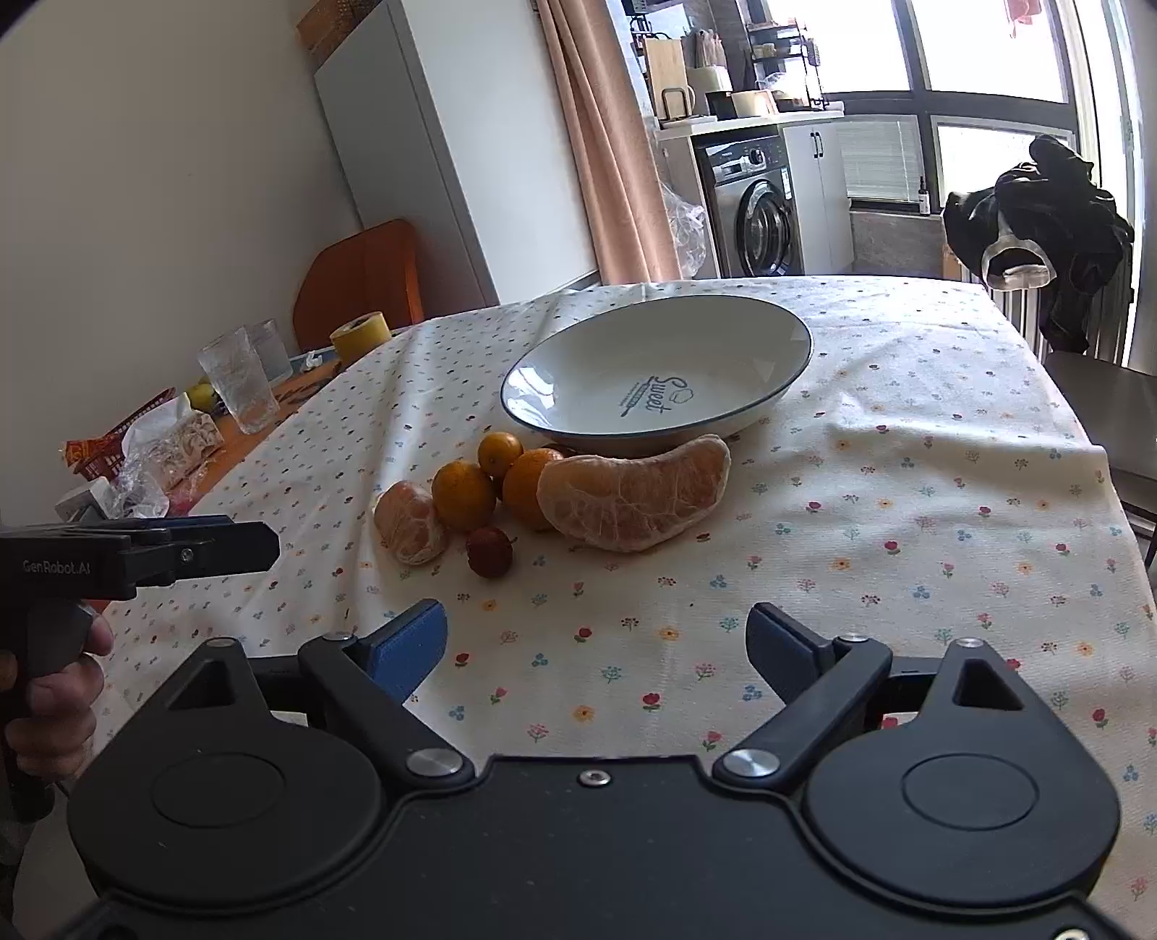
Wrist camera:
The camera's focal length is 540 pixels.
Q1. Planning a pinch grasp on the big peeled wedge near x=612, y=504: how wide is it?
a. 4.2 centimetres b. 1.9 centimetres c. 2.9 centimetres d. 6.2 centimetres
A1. a

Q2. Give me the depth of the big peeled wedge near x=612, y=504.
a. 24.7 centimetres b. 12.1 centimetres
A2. a

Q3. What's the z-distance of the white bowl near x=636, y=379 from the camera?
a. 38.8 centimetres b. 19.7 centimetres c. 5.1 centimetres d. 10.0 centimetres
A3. a

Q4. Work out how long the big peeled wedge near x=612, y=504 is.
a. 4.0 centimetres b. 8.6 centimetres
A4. b

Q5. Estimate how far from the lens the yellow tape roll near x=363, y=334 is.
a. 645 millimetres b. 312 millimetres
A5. a

